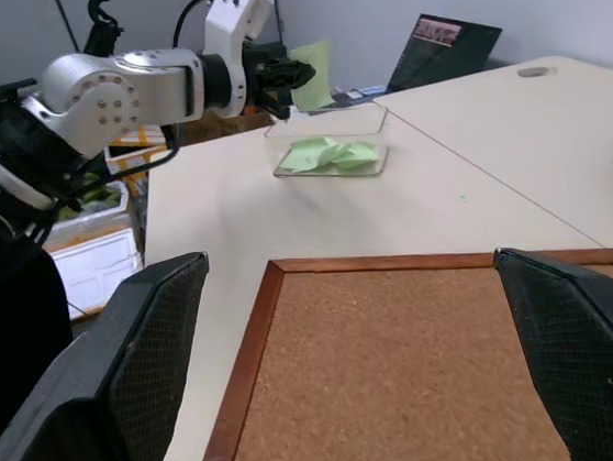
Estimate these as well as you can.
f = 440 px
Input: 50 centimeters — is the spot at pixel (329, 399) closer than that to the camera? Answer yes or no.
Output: yes
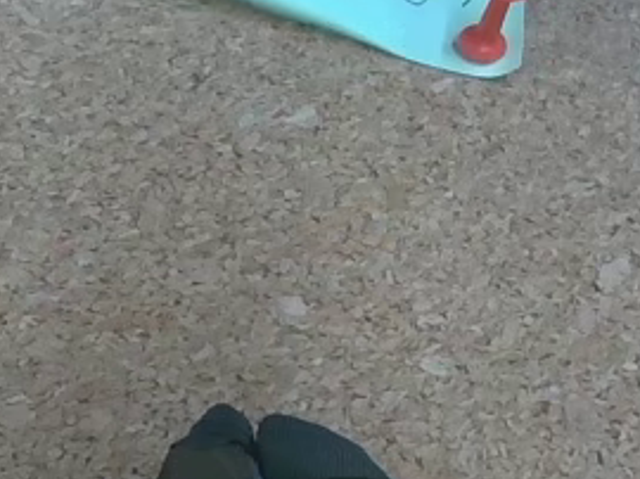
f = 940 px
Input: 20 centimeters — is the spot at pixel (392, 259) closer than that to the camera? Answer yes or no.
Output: yes
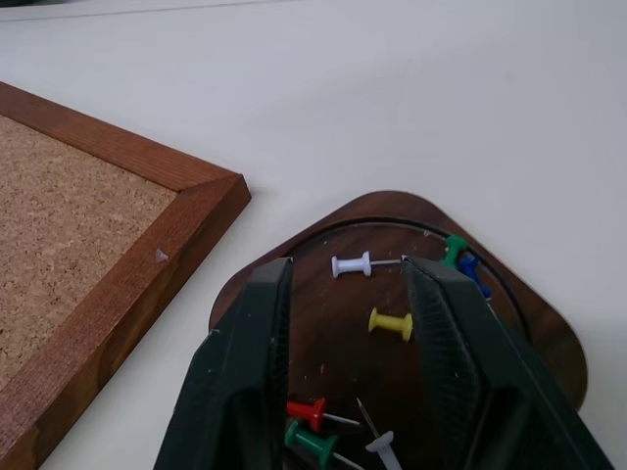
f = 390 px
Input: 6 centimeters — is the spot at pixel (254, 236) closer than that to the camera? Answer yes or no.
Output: no
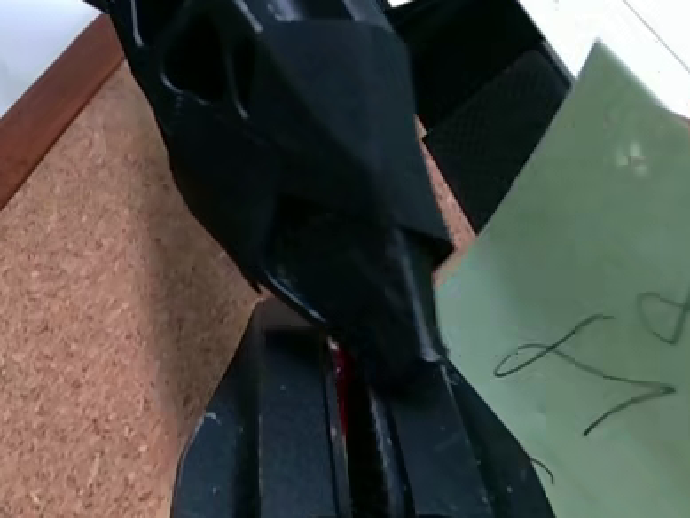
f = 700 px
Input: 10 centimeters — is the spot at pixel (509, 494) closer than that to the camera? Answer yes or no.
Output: yes
